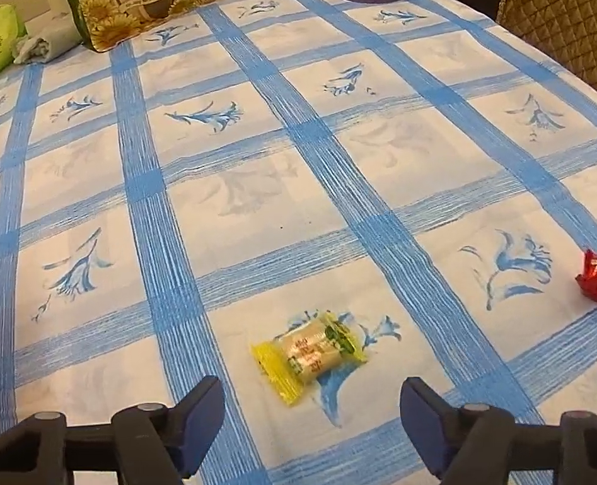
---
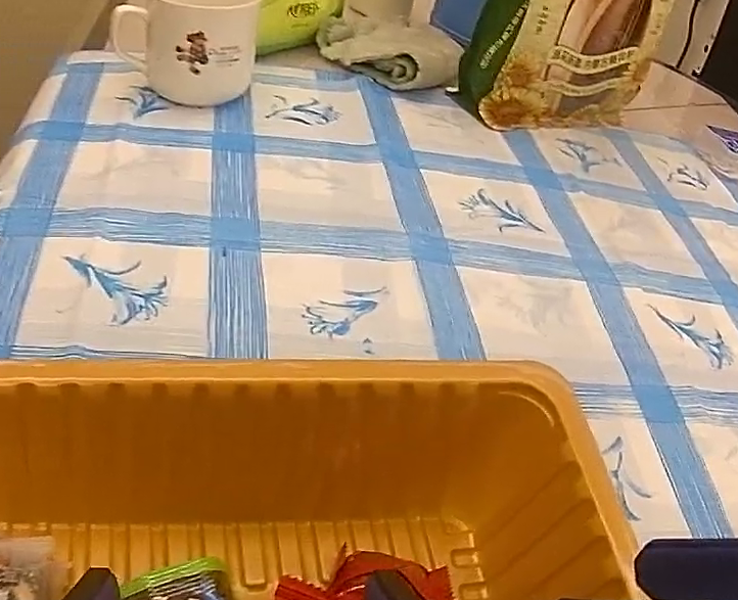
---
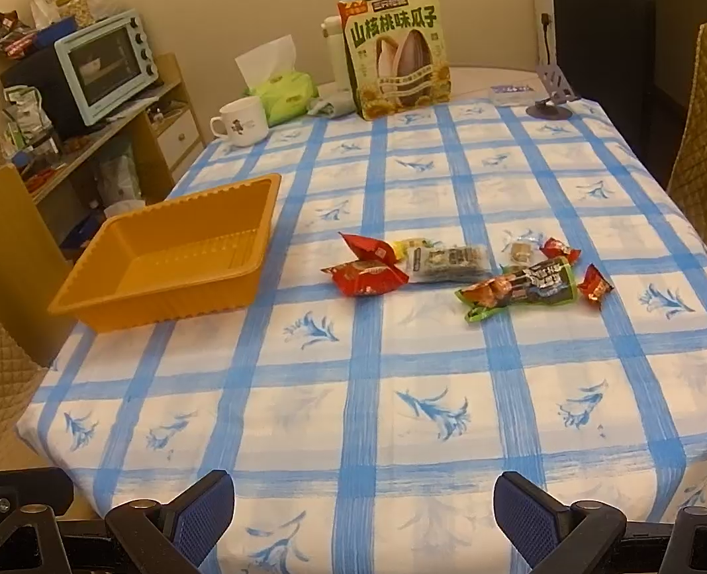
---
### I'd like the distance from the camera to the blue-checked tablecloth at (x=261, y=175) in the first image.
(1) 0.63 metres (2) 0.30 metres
2

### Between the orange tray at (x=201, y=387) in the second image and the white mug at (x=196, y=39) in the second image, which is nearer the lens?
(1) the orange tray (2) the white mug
1

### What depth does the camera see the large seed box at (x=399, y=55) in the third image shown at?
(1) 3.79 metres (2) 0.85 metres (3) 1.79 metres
2

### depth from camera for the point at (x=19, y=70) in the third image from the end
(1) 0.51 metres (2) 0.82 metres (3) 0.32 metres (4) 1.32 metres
1

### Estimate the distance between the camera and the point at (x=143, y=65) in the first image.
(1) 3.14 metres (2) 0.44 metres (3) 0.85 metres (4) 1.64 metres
2

